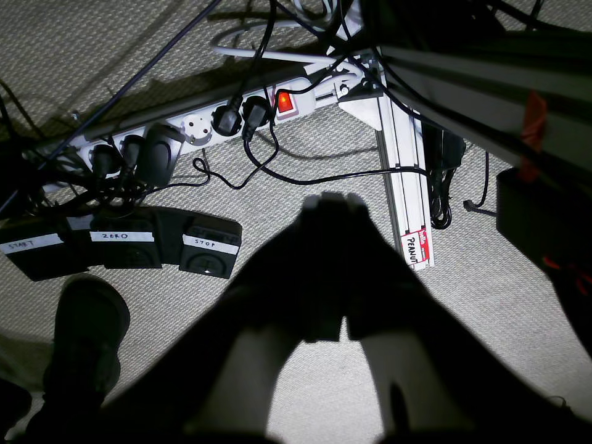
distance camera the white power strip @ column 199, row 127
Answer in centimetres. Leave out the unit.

46.9

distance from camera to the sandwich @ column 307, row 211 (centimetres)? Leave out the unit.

Can't see any sandwich.

